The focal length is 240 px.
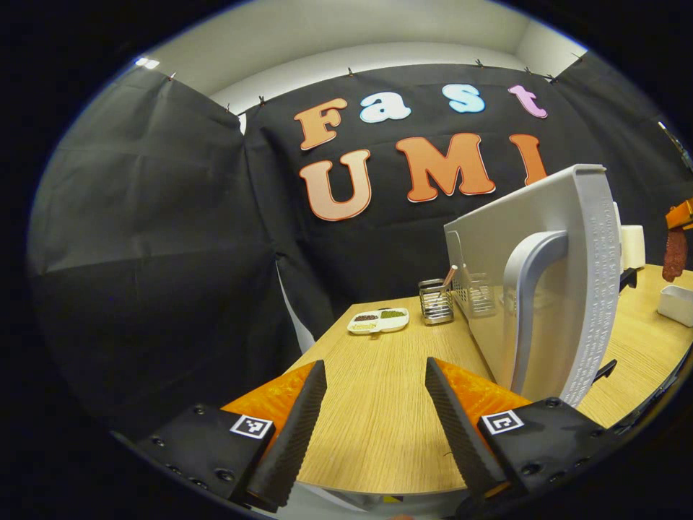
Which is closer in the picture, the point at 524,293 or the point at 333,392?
the point at 524,293

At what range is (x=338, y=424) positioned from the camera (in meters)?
0.226

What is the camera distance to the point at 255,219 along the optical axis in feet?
3.443

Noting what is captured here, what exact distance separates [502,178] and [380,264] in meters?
0.715

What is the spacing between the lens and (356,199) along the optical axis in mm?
980

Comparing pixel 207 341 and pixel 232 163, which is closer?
pixel 207 341

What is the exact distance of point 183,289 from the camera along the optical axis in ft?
1.985

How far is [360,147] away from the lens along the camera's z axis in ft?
3.100

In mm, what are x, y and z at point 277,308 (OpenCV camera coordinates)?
(-330, 259, 1040)

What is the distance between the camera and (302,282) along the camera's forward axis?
3.797 ft

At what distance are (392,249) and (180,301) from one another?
0.849 meters

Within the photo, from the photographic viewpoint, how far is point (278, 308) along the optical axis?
1.046 meters

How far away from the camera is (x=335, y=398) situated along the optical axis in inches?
11.57

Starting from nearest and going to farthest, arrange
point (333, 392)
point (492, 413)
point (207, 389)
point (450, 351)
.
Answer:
point (492, 413) → point (333, 392) → point (450, 351) → point (207, 389)

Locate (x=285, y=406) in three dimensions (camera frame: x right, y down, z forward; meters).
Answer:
(-0.031, 0.077, 0.086)

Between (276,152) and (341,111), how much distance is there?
42.6cm

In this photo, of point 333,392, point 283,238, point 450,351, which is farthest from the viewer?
point 283,238

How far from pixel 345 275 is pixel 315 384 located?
0.953 meters

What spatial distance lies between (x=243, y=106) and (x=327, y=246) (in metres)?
1.298

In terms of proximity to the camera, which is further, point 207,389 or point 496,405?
point 207,389

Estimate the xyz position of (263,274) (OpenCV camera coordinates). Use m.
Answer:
(-0.381, 0.075, 1.004)

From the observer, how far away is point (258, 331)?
2.898 feet

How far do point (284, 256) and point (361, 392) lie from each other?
3.048 feet
